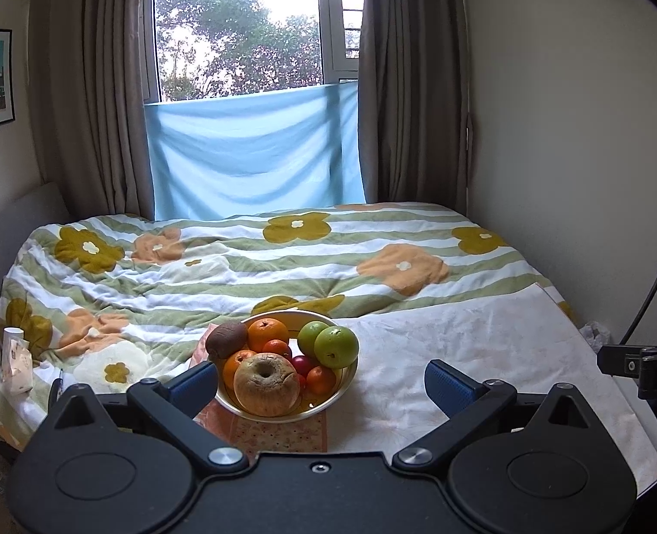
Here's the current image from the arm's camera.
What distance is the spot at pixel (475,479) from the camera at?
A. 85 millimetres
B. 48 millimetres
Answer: B
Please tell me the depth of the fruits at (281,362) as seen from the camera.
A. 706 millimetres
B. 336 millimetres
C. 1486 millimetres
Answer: B
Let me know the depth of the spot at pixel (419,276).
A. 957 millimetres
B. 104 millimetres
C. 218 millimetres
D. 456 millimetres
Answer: A
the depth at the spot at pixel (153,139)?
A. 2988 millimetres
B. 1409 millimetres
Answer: B
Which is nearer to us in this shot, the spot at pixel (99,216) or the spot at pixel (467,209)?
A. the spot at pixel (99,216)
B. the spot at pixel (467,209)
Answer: A
